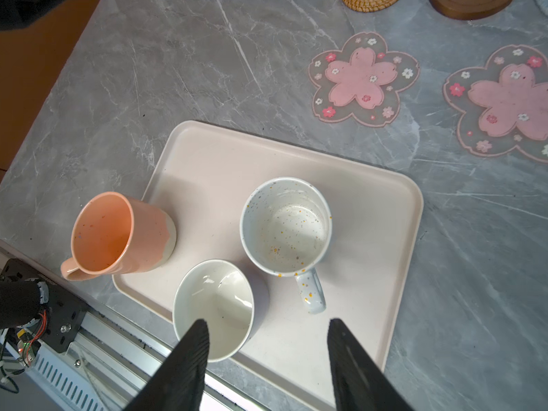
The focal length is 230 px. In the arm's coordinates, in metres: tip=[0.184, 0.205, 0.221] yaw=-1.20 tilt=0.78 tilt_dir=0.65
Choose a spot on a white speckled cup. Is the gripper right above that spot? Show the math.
White speckled cup: pixel (285, 224)
Spot straight below the gripper: (300, 296)
Error right in the picture ≈ -0.025 m
Error up in the picture ≈ 0.075 m
Picture right, in the arm's axes = (cos(yaw), sin(yaw)) = (cos(-1.20), sin(-1.20)) = (0.362, -0.932)
Picture up, in the arm's axes = (-sin(yaw), cos(yaw)) = (0.932, 0.362)
Move = error right · picture right + error up · picture up = -0.025 · (0.362, -0.932) + 0.075 · (0.932, 0.362) = (0.061, 0.050) m
Goal = tip + move = (0.184, 0.205) + (0.061, 0.050) = (0.245, 0.255) m
Distance to move = √(0.061² + 0.050²) = 0.079 m
Lined up (within 0.02 m)? 0.079 ≥ 0.02, so no
